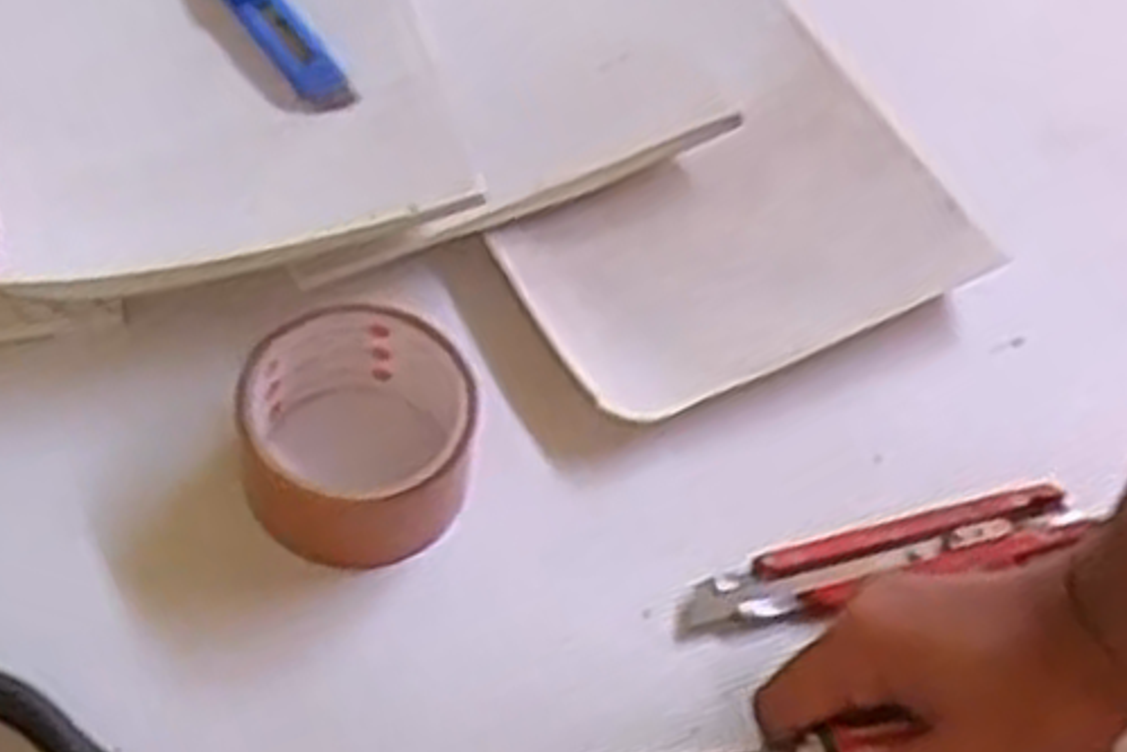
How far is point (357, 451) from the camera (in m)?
0.588
